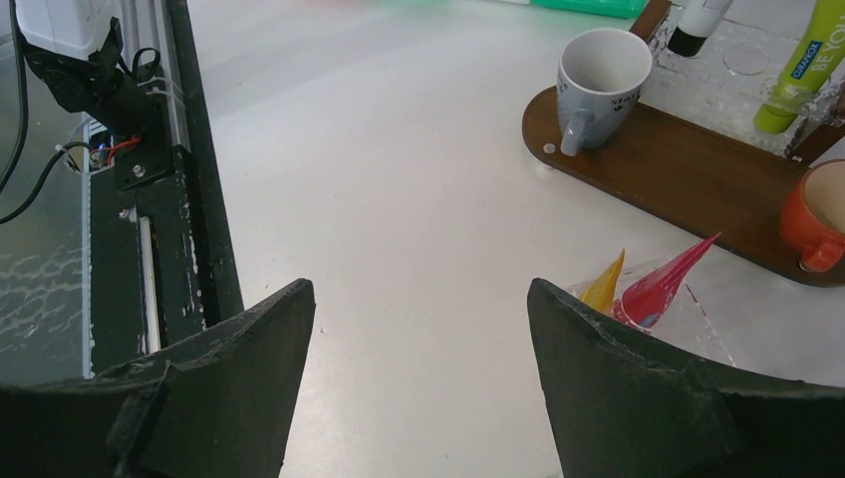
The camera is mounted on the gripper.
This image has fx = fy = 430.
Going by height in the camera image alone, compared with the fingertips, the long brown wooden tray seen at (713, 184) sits higher.
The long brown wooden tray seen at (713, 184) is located 0.340 m from the end effector's fingertips.
